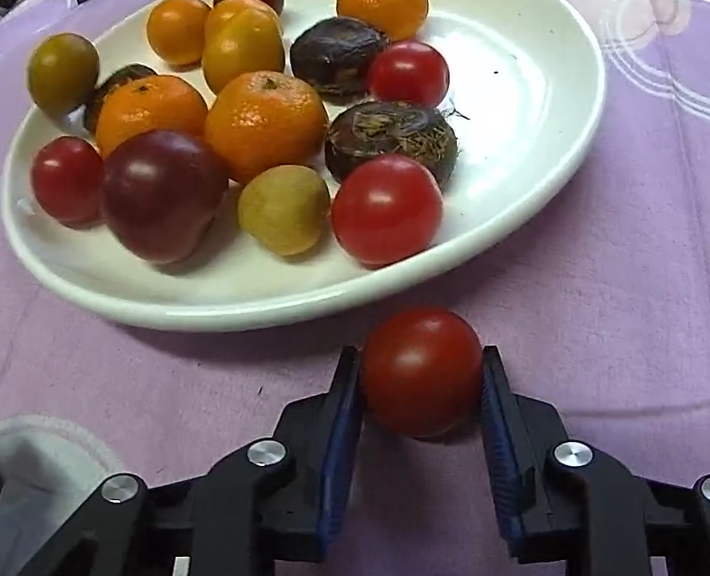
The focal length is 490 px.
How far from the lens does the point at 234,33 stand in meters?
0.18

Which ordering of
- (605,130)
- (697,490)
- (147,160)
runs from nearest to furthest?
(697,490), (147,160), (605,130)

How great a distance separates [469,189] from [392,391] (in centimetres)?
7.9

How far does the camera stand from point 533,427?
0.09 metres

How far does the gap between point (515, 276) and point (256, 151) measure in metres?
0.09

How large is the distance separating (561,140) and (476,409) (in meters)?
0.08

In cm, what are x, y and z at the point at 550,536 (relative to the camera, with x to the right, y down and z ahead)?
(3.0, 4.1, 6.7)

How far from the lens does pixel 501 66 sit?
196 mm

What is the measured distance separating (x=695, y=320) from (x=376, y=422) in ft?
0.33

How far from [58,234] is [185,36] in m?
0.12

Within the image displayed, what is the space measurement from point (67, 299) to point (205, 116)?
0.09m

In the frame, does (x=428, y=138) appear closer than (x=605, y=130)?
Yes

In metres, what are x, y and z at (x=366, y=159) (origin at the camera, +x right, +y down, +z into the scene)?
(0.003, -0.038, 0.143)

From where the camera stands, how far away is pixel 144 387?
0.14 m

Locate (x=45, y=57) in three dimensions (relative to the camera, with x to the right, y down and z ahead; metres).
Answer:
(-0.146, -0.098, 0.173)

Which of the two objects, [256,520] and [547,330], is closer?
[256,520]

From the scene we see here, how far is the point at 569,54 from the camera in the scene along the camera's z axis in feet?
0.55

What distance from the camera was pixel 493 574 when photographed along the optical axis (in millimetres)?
102

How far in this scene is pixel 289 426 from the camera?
0.320 feet

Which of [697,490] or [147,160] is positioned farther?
[147,160]

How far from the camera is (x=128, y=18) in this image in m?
0.23

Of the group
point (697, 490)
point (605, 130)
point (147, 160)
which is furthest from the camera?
point (605, 130)

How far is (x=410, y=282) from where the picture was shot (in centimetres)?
11.0
